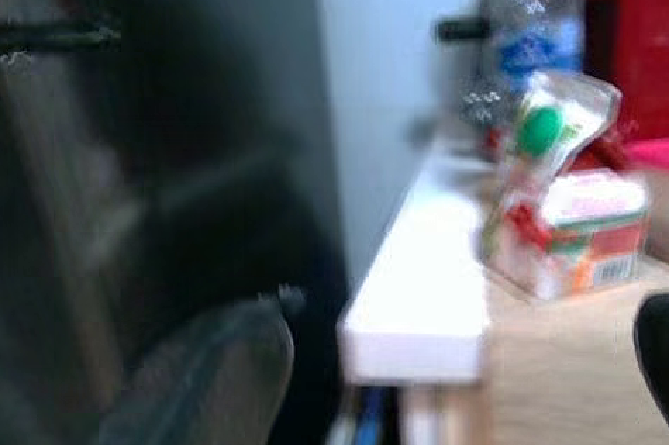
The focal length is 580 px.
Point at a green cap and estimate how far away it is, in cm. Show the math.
Location: (541, 131)
Endpoints: (530, 156), (550, 107)
Size in pixels = √((550 - 530)² + (156 - 107)²) = 53 px
Real size ≈ 2.7 cm
Depth = focal length × real size / size in pixels = 580 × 2.7 / 53 = 29.5 cm
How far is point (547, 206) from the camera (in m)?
0.284
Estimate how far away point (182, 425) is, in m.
0.061
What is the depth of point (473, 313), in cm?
29.7
